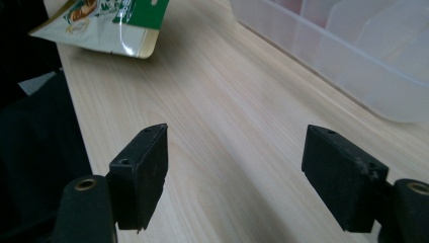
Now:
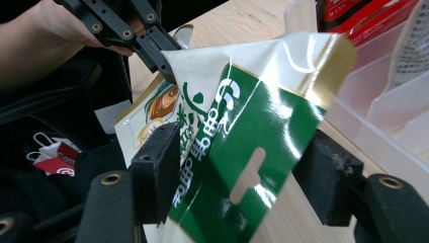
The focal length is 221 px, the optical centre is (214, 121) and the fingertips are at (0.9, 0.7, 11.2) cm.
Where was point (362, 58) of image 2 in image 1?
out of view
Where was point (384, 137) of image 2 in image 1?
[321, 30]
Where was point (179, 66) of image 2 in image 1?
out of view
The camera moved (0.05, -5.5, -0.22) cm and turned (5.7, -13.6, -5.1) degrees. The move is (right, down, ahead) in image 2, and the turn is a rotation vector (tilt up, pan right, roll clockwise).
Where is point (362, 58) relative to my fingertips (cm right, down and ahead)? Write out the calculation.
Same point in image 1: out of view, so can't triangulate
Depth by eye: about 18.8 cm
Right of the camera: about 12.8 cm
Down from the camera: about -5.4 cm
Offset = (right, down, depth) - fingertips = (12.8, -5.4, 18.8) - (0.9, 0.7, 11.2) = (11.9, -6.1, 7.6) cm
Would closing now pinch that exact spot? no
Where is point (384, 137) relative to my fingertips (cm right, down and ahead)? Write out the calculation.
Same point in image 1: (321, 30)
Lens distortion: small
Corrected for the turn = (321, 30) rotated by (-5.7, 13.6, 5.1) degrees = (398, 56)
Shift in y = 56 - 137 = -81 px
Pixels from centre = 56 - 121 = -65 px
Depth = (focal length * move down - pixels from centre * move ahead) / shift = (221 * (-5.5) - (-65) * (-0.22)) / (-81) = (-1215.5 - 14.3) / (-81) = -1229.8 / (-81) = 15.2 cm
Right of the camera: about 11.9 cm
Down from the camera: about 1.1 cm
Offset = (right, down, depth) - fingertips = (11.9, 1.1, 15.2) - (0.9, 0.7, 11.2) = (11.0, 0.4, 4.0) cm
Would closing now pinch that exact spot? no
